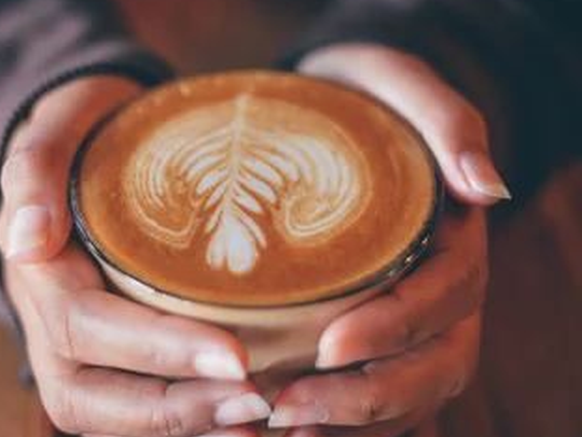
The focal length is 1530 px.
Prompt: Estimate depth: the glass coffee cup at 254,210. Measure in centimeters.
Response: approximately 41.1 centimeters

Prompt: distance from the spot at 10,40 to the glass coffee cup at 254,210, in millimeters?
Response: approximately 122 millimeters

